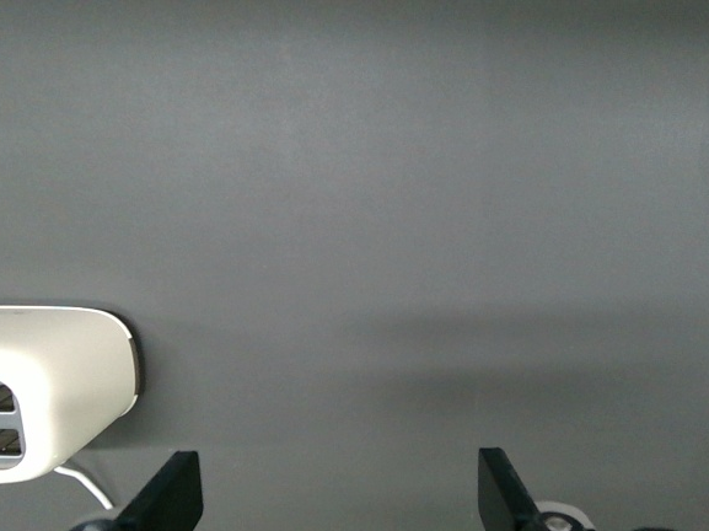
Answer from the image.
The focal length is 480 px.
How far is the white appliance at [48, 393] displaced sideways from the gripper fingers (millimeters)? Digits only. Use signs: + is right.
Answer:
-272
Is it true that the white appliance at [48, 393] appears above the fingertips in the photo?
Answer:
yes
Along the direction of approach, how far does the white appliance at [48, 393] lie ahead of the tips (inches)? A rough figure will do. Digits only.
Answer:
10
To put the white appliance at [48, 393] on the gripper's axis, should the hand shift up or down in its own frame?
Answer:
down
